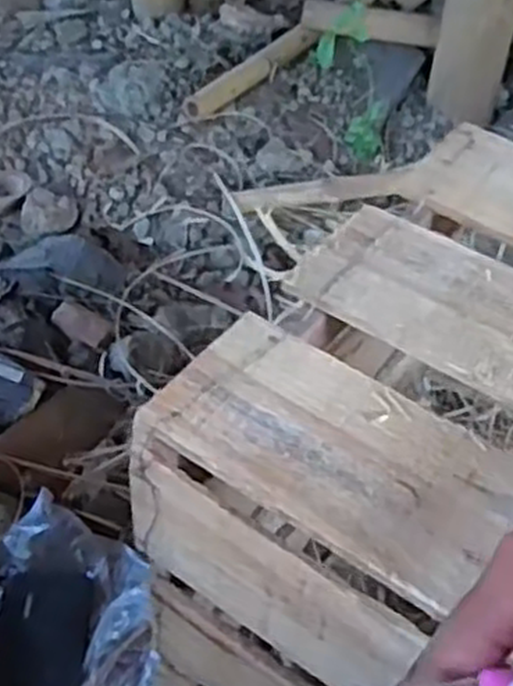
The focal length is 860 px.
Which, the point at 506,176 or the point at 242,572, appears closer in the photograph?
the point at 242,572

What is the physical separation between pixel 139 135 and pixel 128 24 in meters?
0.275

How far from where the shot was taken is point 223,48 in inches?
51.11

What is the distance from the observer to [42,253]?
40.19 inches

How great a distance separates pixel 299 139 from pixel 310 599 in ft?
2.959

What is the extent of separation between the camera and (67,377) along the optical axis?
2.991 feet

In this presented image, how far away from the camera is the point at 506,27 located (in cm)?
115.3

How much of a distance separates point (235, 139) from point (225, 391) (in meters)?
0.826

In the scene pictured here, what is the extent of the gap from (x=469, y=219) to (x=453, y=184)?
1.27 inches

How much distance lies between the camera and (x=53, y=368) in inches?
35.91

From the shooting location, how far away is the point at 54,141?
3.814 ft

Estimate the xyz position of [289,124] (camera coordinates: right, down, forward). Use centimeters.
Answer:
(4.5, -30.3, 122.4)

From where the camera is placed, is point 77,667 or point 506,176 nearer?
point 506,176

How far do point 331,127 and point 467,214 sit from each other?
0.731 m

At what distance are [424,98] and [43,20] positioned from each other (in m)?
0.588

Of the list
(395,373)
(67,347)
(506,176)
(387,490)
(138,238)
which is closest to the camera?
(387,490)

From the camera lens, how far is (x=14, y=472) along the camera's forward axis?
0.800 m

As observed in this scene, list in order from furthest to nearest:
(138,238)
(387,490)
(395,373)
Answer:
(138,238), (395,373), (387,490)

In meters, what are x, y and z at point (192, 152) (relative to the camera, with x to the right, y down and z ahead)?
(-0.087, -0.256, 1.178)

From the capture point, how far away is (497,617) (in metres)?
0.268

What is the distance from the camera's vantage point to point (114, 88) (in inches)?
47.96

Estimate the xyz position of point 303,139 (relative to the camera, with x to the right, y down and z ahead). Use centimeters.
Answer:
(6.4, -27.8, 121.0)

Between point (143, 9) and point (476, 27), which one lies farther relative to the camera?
point (143, 9)
